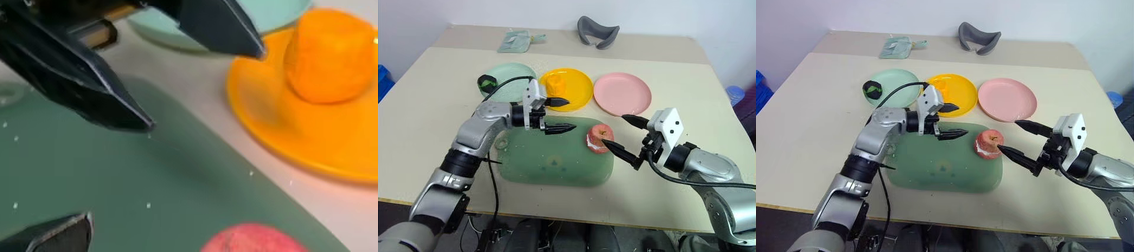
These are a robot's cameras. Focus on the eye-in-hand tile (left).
Do you know how wide the orange-yellow chunk at (331, 53) is? Report lengths in millimetres.
Answer:
66 mm
